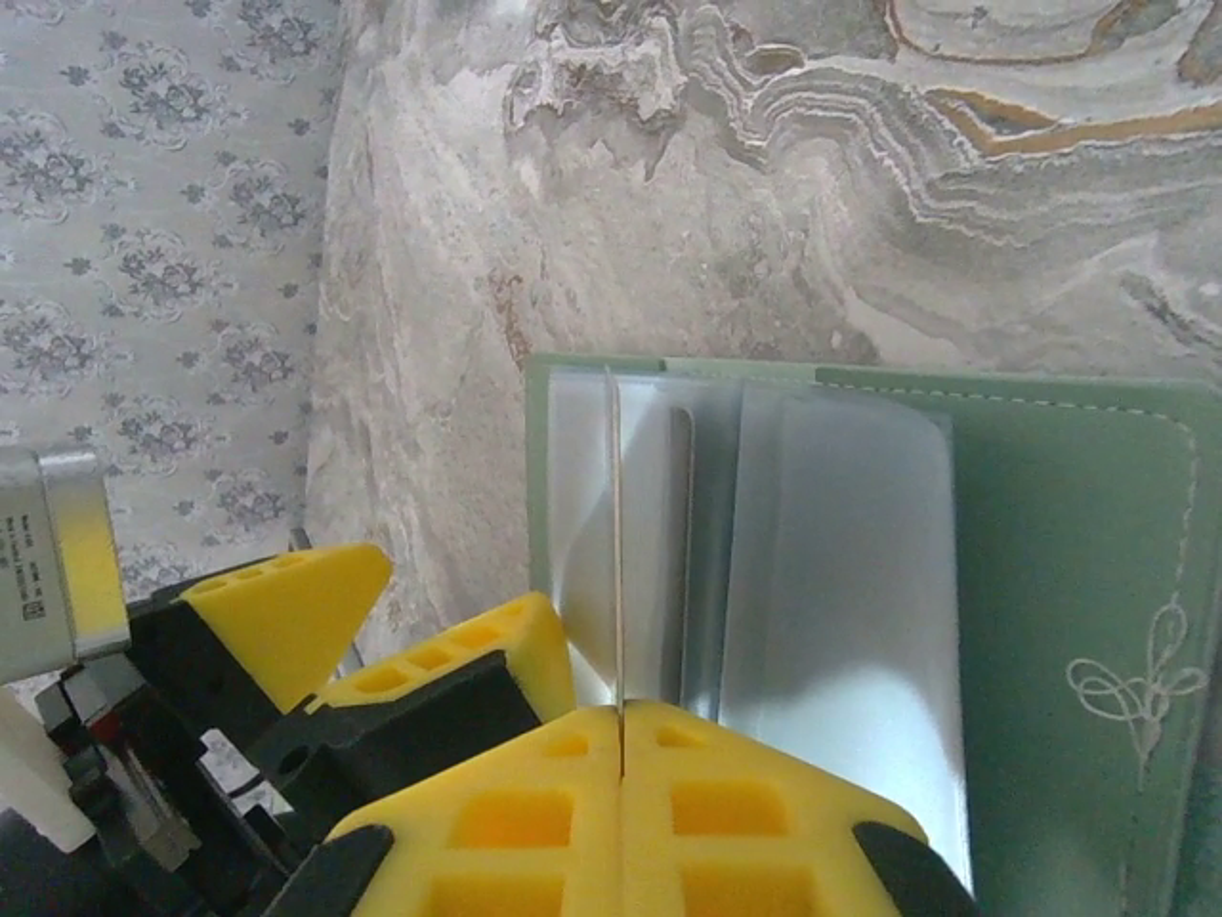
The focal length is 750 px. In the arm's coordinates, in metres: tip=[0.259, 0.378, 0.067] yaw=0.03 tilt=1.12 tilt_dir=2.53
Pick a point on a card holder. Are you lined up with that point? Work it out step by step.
Card holder: pixel (1070, 575)
Spot straight below the gripper: (829, 706)
Gap right in the picture ≈ 0.033 m
Gap up in the picture ≈ 0.019 m
Picture right, in the arm's axes = (cos(yaw), sin(yaw)) = (cos(0.03), sin(0.03)) = (1.000, 0.030)
Picture up, in the arm's axes = (-sin(yaw), cos(yaw)) = (-0.030, 1.000)
Move = gap right × picture right + gap up × picture up = 0.033 × (1.000, 0.030) + 0.019 × (-0.030, 1.000) = (0.032, 0.020) m
Goal = tip + move = (0.259, 0.378) + (0.032, 0.020) = (0.291, 0.398) m
Distance to move = √(0.032² + 0.020²) = 0.038 m
Lined up (within 0.02 m)? 0.038 ≥ 0.02, so no
